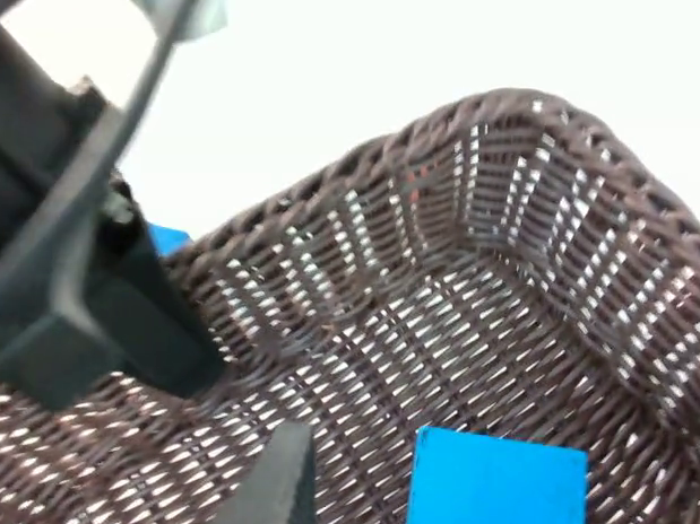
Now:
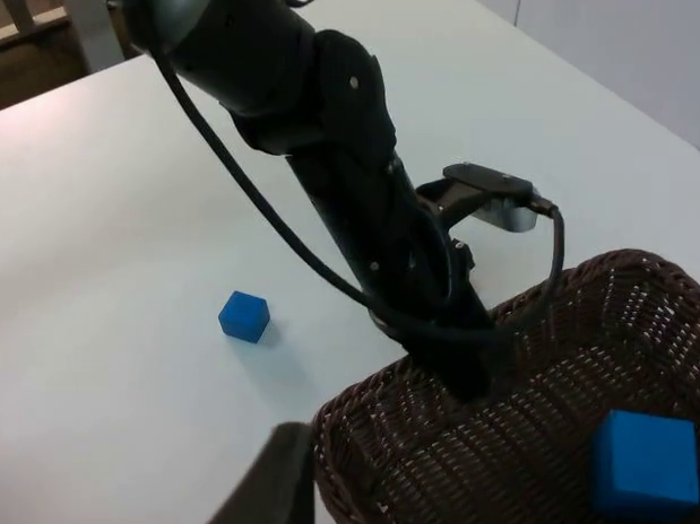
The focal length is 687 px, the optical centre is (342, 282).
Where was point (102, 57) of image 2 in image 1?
out of view
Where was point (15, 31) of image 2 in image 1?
out of view
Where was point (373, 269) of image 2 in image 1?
moved
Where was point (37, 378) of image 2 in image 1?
out of view
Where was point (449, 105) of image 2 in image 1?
out of view
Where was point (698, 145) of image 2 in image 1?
out of view
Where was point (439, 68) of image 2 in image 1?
out of view
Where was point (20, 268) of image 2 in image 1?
out of view
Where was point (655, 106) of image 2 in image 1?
out of view
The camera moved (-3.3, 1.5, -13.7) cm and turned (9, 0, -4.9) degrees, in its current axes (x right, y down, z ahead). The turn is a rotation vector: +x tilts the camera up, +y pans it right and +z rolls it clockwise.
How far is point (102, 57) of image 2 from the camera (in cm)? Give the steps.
Same point in image 1: out of view, so can't triangulate
Estimated depth: about 126.7 cm
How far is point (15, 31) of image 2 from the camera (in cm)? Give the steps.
Same point in image 1: out of view, so can't triangulate
Estimated depth: about 221.3 cm
